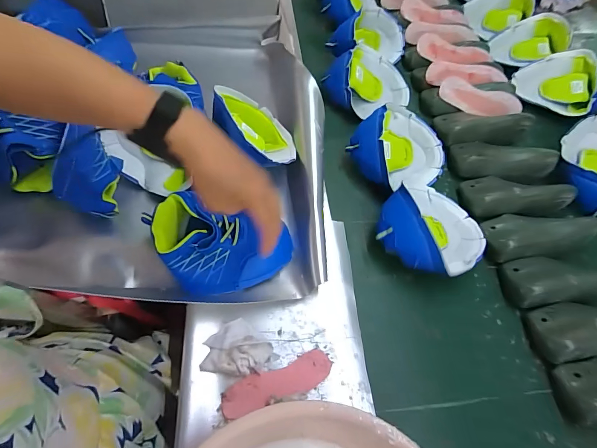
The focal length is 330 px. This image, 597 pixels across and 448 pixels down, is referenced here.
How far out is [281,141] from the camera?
25.24 inches

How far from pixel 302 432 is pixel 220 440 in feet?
0.350

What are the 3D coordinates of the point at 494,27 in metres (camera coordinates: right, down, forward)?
(0.599, -0.603, 1.035)

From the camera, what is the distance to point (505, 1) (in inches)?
40.34

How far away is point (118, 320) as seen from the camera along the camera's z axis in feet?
1.672

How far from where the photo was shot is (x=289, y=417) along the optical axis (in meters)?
0.335

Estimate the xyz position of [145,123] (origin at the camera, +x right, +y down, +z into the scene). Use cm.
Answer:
(-14.4, -9.4, 31.2)

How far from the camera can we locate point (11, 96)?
0.271 meters

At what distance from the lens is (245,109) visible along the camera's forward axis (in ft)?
2.037

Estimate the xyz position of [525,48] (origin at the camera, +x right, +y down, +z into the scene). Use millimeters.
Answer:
(655, -509, 980)

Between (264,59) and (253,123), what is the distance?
0.867 feet

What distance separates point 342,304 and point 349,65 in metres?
0.526

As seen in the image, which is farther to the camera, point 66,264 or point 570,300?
point 570,300

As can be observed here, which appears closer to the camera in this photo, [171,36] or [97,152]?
[97,152]

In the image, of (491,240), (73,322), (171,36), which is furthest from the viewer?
(171,36)

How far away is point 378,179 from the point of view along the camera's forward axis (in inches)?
25.40

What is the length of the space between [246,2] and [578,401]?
930 millimetres

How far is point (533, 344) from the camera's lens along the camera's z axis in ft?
1.826

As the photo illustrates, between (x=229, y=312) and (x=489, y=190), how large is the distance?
54.1 centimetres

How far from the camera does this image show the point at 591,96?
83.4 cm

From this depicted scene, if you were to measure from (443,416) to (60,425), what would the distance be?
0.464m

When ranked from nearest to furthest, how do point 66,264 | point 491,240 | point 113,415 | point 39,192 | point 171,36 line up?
point 113,415 → point 66,264 → point 39,192 → point 491,240 → point 171,36

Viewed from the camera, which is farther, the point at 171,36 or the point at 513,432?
the point at 171,36
